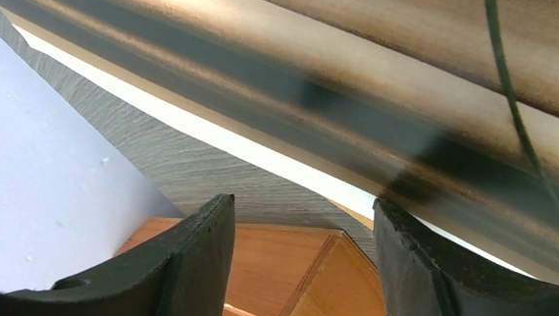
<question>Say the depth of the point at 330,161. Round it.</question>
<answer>0.15 m.</answer>
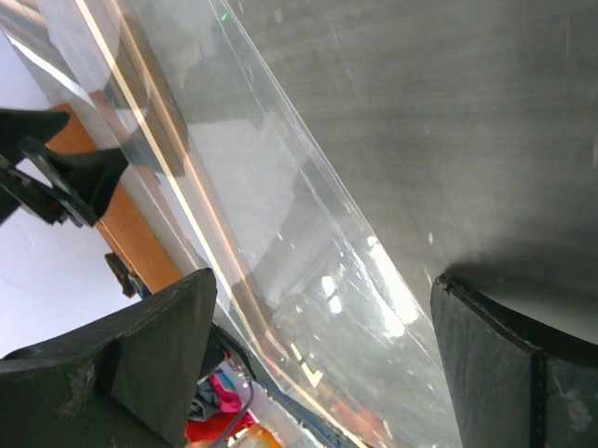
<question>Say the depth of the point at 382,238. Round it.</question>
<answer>0.16 m.</answer>
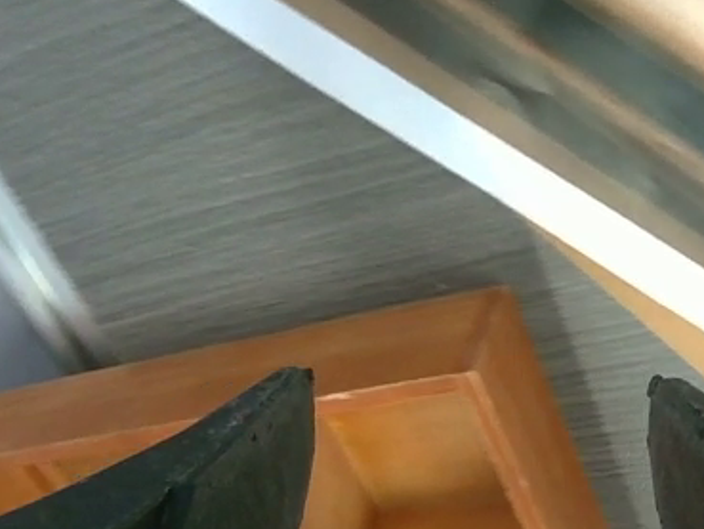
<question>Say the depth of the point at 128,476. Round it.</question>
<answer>0.10 m.</answer>
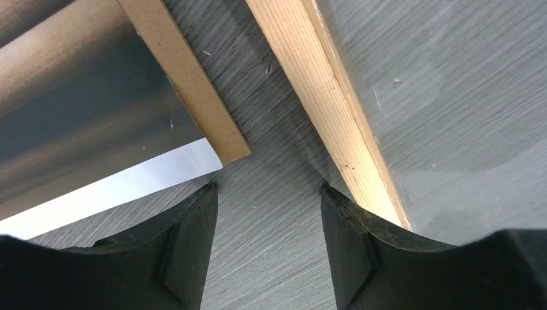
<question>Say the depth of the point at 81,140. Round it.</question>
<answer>0.13 m.</answer>
